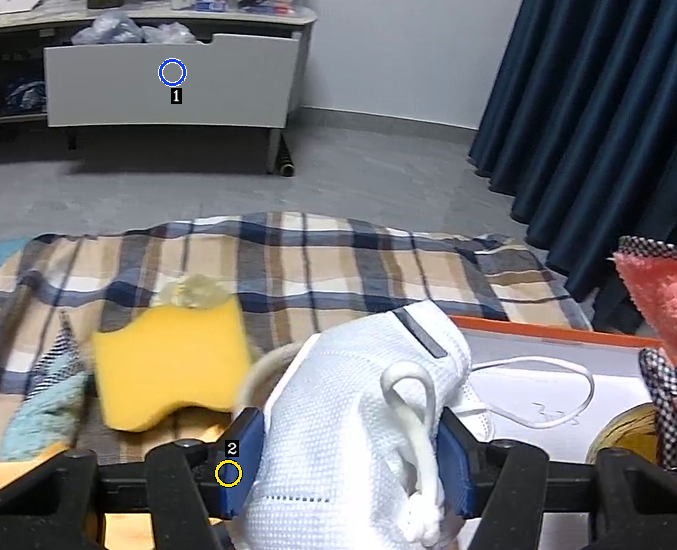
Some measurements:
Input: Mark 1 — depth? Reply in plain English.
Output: Estimated at 38.6in.
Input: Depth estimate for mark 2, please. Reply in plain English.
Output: The depth is 3.9in.
